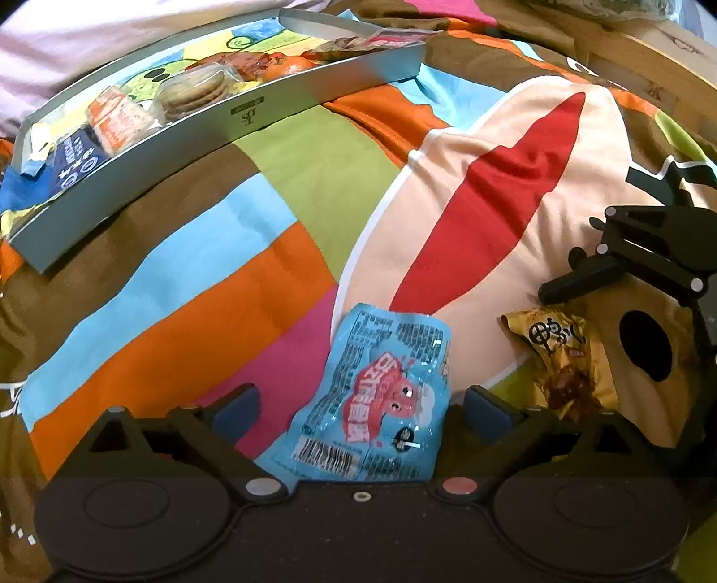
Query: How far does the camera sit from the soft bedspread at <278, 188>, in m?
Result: ~0.175 m
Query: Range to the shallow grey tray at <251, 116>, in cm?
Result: ~18.1 cm
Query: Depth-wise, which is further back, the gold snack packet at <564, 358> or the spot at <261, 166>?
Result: the spot at <261, 166>
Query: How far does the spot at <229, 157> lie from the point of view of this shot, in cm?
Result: ~17.7 cm
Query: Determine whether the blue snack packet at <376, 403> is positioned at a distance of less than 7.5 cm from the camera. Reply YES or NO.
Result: NO
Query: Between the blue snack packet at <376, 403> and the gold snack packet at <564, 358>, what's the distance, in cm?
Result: ~10.4 cm
